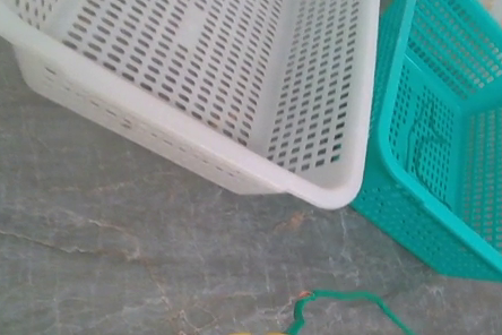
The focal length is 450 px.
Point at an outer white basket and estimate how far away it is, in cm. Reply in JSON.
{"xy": [215, 42], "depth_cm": 41.5}
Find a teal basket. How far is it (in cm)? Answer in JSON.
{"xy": [456, 186], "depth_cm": 57.6}
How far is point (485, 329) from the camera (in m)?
0.527
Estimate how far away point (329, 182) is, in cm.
31.7
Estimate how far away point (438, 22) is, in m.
0.577
